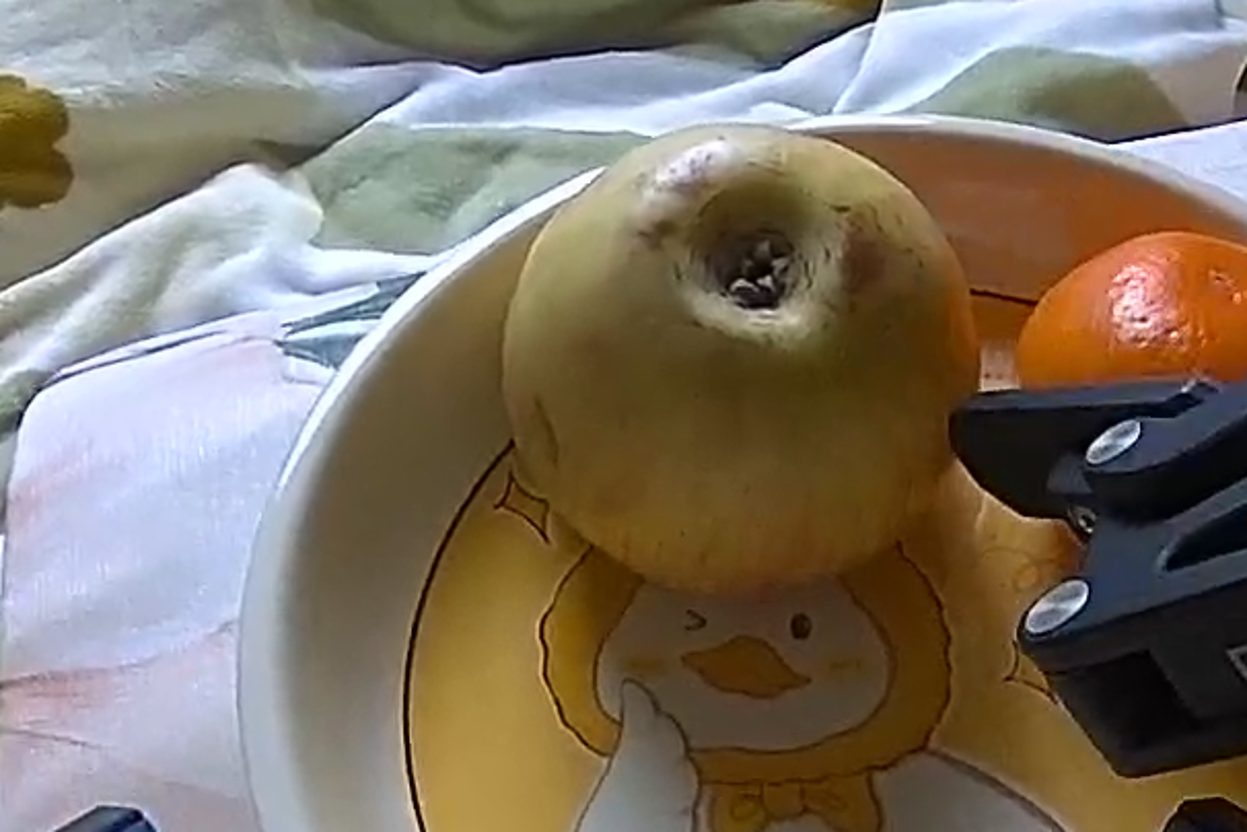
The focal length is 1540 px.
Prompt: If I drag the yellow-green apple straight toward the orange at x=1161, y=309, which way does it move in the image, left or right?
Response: Right

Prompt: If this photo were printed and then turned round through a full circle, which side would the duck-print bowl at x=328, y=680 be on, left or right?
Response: Left

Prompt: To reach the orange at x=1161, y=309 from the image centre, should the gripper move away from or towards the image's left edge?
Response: Away from

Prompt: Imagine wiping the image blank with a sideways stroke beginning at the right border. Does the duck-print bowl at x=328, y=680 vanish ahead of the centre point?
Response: No

